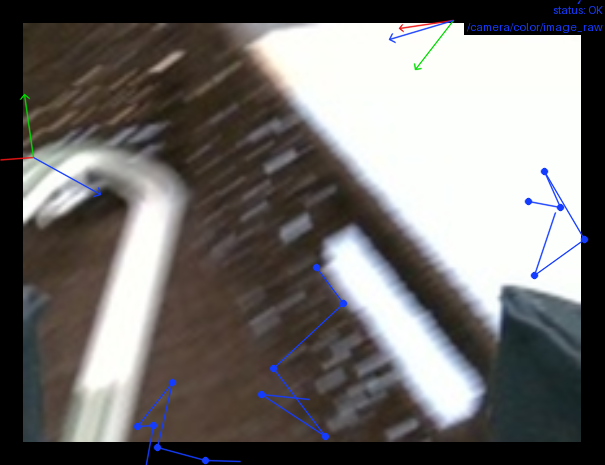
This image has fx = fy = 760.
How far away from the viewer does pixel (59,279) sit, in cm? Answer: 34.4 centimeters
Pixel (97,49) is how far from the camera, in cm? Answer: 33.7 centimeters
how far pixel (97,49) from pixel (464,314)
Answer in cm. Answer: 21.2 centimeters
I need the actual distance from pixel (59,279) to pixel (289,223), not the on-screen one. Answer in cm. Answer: 12.2 centimeters
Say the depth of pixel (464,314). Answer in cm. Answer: 21.0 centimeters
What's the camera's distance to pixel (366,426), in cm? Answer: 27.2 centimeters
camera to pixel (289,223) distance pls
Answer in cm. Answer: 29.5 centimeters
